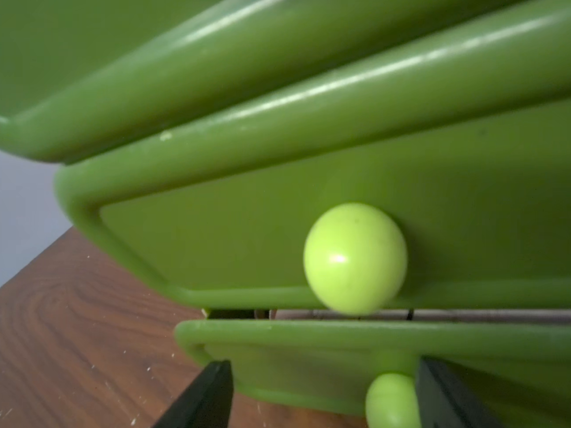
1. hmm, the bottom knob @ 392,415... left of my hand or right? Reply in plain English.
To bring the tool in line with the bottom knob @ 392,415, nudge it right.
